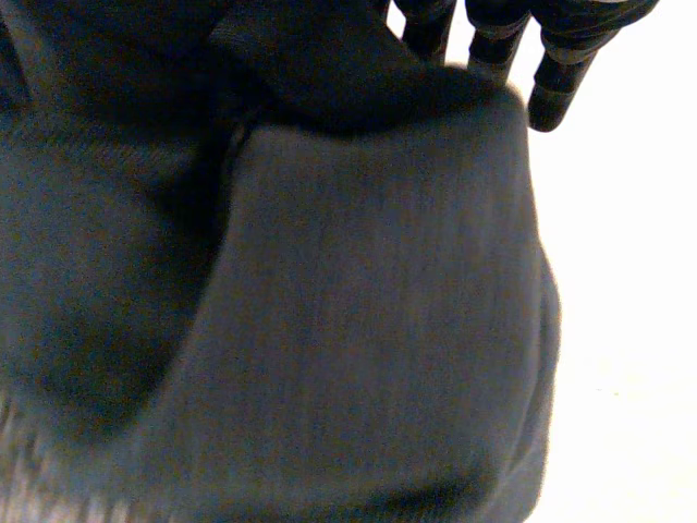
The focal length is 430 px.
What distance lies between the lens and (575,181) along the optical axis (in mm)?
524

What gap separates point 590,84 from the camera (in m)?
0.518

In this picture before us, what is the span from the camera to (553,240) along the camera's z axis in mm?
528

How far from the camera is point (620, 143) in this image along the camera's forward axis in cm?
51.9

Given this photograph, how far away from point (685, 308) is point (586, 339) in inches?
4.84

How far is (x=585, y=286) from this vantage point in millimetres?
527

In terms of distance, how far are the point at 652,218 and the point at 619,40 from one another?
0.219 meters

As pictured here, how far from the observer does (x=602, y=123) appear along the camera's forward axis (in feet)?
1.705

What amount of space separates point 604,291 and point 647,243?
77 mm

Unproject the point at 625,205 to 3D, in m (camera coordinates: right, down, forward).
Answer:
(0.344, -0.065, 0.521)

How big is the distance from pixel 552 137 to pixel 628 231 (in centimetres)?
14.8

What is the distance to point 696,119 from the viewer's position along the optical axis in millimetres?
512

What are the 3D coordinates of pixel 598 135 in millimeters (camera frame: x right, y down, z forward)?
(310, -150, 520)

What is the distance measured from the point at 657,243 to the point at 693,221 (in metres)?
0.049

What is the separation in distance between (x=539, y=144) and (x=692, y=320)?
28.5cm

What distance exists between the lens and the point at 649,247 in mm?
520

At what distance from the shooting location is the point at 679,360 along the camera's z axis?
1.713 ft

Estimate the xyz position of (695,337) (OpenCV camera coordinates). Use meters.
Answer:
(0.428, 0.097, 0.519)
